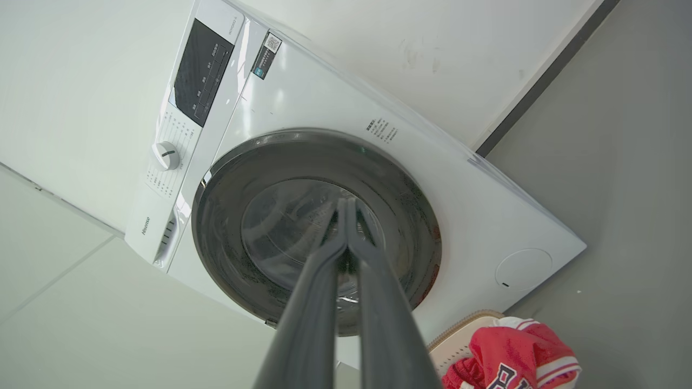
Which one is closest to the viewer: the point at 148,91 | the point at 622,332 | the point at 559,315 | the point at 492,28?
the point at 622,332

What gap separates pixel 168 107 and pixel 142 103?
2.533ft

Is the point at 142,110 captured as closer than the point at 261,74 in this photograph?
No

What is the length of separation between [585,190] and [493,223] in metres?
0.307

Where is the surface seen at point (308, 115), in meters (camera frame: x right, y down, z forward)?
(-0.057, -0.123, 0.436)

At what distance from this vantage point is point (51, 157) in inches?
47.13

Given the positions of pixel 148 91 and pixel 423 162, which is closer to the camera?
pixel 423 162

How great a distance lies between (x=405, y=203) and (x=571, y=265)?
409 mm

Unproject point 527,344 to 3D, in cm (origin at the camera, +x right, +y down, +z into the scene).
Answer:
(24.7, 20.8, 34.6)

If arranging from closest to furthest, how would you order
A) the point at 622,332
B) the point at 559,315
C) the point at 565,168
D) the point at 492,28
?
the point at 622,332
the point at 559,315
the point at 565,168
the point at 492,28

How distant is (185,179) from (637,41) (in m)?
1.171

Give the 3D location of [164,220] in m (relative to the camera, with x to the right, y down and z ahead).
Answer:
(-0.379, 0.063, 0.559)

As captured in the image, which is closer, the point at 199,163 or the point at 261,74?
the point at 261,74

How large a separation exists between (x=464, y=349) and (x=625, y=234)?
0.382 m

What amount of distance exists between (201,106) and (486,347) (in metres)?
0.603

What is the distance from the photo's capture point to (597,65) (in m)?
0.754

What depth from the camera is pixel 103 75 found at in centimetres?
100.7

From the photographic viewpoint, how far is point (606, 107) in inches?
25.92

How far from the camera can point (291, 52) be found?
1.308 feet

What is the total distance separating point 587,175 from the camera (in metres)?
0.614

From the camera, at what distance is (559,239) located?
19.77 inches

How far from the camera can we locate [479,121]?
0.990m

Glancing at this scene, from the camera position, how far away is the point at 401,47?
918mm
